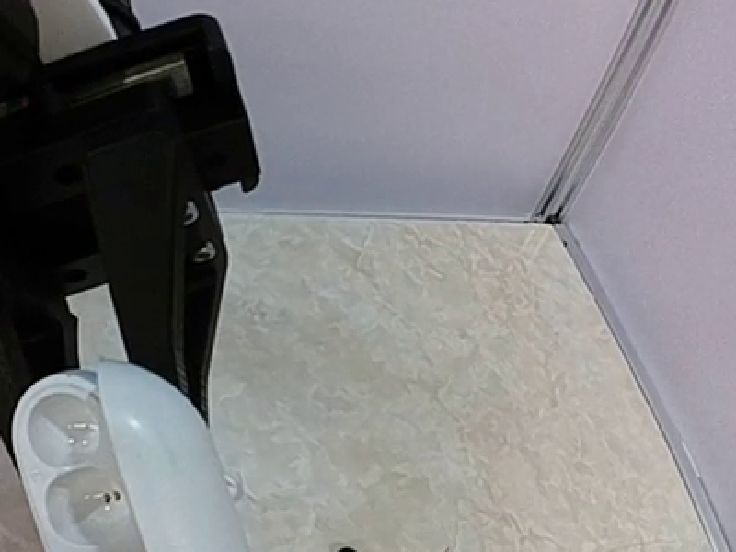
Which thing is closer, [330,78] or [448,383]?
[448,383]

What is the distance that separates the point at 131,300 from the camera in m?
0.115

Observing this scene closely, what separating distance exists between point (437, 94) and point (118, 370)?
0.634m

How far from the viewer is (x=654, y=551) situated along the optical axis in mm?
511

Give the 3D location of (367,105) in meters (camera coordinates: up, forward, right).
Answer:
(0.183, 0.664, 0.001)

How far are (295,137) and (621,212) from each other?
16.01 inches

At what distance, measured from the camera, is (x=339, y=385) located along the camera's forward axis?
55.2cm

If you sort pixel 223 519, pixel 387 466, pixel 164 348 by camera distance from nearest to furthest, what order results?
pixel 223 519, pixel 164 348, pixel 387 466

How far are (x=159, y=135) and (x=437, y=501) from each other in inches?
17.62

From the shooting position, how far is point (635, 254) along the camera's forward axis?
716 mm

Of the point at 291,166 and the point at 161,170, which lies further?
the point at 291,166

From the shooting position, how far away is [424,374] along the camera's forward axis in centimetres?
58.6

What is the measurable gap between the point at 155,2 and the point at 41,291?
461mm

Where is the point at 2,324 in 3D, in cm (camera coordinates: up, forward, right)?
(-1.0, 11.2, -7.4)

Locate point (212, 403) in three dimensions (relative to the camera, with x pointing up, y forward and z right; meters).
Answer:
(-0.107, 0.505, -0.128)

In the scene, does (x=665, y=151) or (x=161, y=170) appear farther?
(x=665, y=151)

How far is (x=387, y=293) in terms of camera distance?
645 mm

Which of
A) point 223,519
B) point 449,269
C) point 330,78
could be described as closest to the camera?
point 223,519

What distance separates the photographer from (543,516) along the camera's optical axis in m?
0.512

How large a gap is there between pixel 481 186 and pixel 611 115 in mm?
194

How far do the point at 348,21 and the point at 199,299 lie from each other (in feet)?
1.639

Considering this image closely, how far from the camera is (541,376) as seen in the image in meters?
0.623

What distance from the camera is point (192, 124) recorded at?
0.453ft
